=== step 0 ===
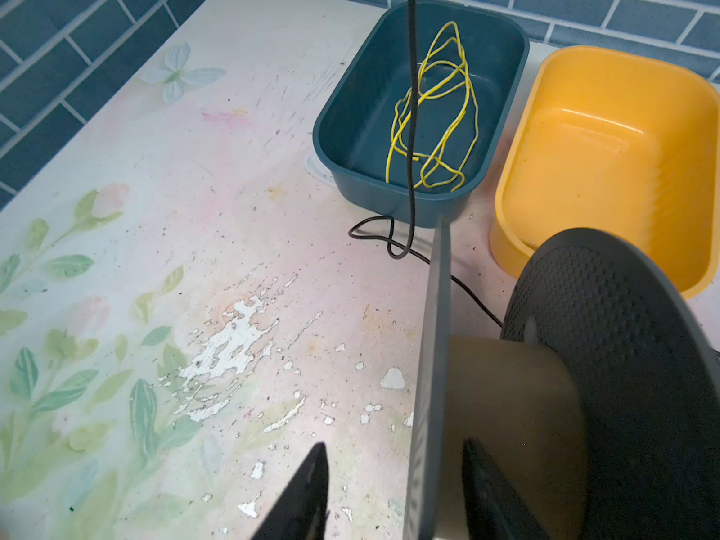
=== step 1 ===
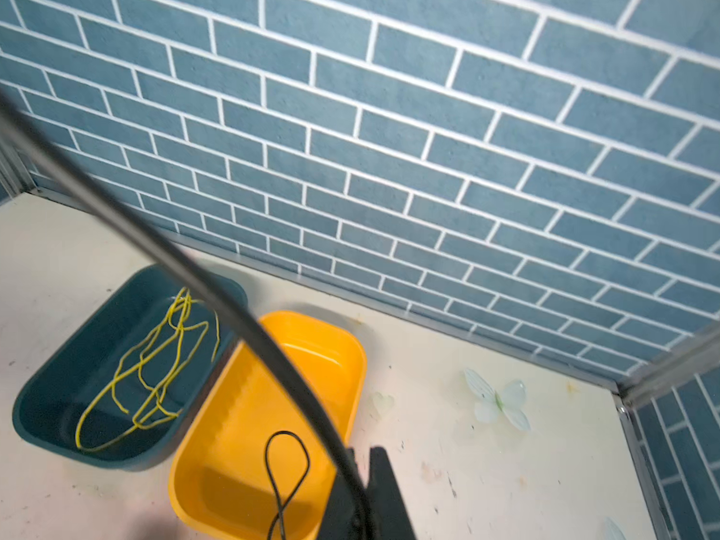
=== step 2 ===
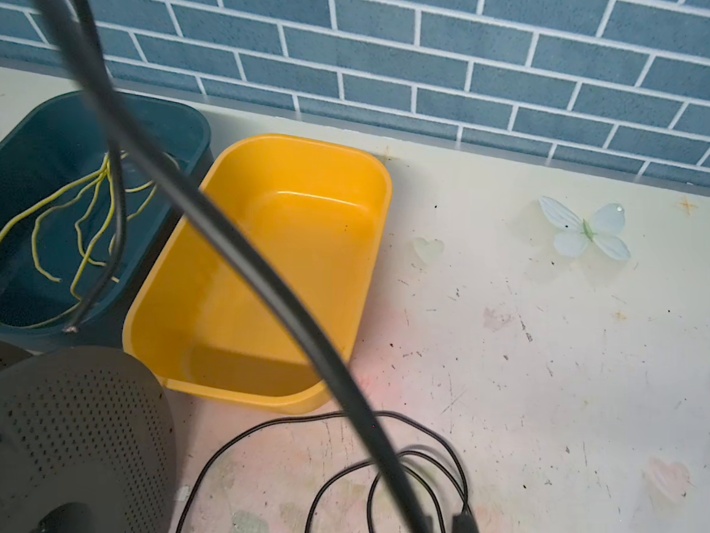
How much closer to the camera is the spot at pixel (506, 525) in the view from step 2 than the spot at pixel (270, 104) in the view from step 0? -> 0.125 meters
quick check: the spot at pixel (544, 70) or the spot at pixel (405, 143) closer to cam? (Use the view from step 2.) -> The spot at pixel (544, 70)
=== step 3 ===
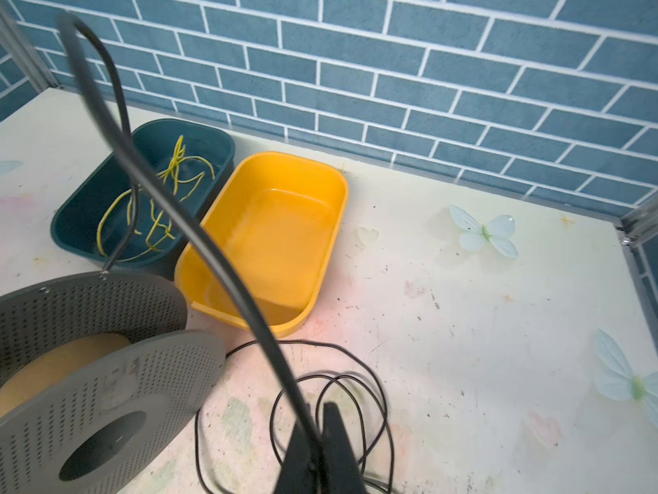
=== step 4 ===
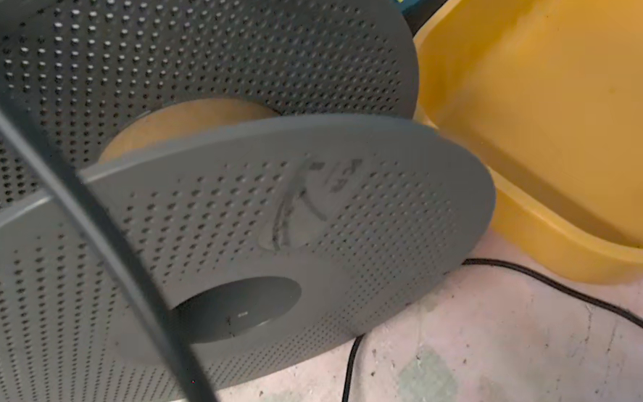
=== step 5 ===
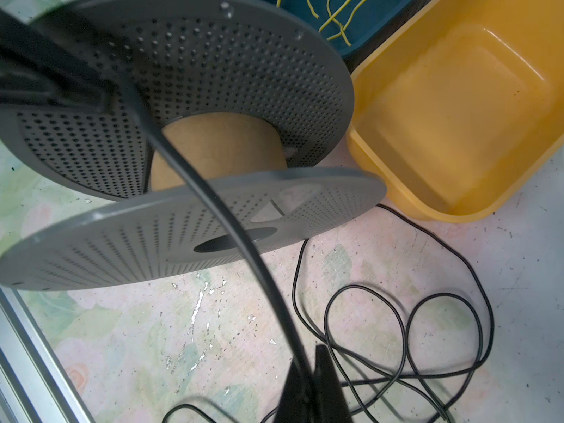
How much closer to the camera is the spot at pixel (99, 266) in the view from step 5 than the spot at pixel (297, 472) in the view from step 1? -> 0.276 meters
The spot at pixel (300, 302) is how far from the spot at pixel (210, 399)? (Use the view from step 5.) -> 0.127 meters
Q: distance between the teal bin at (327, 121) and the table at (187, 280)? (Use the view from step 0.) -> 0.203 meters
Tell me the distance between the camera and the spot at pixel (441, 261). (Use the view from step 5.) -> 0.231 meters
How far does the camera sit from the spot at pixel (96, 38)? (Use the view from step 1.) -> 0.427 meters
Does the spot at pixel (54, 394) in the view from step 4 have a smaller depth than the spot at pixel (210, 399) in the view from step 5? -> Yep
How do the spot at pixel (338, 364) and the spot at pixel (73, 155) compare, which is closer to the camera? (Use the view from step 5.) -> The spot at pixel (73, 155)
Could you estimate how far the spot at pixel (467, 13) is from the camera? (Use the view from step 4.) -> 0.290 meters
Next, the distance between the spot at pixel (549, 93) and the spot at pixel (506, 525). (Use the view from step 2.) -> 0.430 meters
